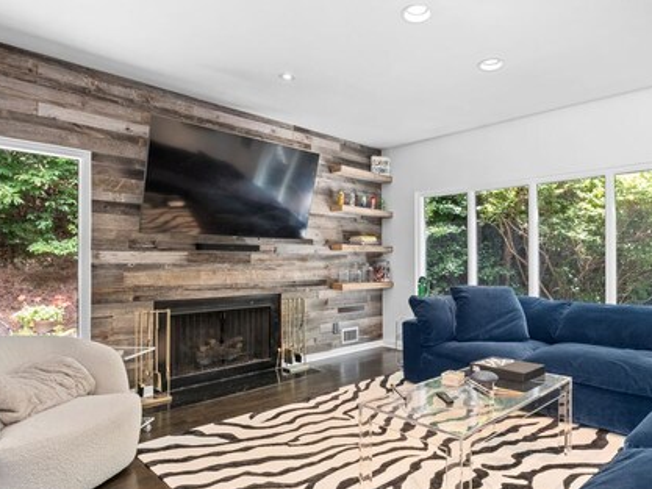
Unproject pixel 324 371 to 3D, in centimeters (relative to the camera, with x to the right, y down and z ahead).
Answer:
(0, 127, 452)

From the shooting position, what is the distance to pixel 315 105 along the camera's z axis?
14.3 feet

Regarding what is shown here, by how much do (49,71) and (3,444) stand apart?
2687mm

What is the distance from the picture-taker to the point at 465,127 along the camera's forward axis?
4909 mm

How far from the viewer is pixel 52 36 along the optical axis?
330 cm

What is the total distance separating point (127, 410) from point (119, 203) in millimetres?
1935

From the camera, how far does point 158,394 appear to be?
3.87 metres

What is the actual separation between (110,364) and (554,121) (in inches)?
164

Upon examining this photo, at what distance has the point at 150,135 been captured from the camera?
3.73 metres

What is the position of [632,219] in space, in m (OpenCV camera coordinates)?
(2.70, -0.22, 3.73)

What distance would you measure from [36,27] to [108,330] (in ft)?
6.91

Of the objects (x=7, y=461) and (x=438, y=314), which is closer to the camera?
(x=7, y=461)

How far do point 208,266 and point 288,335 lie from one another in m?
1.09

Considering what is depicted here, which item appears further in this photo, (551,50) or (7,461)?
(551,50)

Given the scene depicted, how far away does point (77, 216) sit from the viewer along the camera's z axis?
3.75m

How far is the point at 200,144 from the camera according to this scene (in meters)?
4.00

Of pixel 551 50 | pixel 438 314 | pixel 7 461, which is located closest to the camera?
pixel 7 461

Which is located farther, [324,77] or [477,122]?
[477,122]

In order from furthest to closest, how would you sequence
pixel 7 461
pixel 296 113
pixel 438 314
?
pixel 296 113 → pixel 438 314 → pixel 7 461

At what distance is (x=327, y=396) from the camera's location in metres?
3.68

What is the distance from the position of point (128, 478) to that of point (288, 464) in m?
0.80

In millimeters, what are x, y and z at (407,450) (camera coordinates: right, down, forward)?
(477, 1201, 2549)

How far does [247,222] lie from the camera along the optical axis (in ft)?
14.4
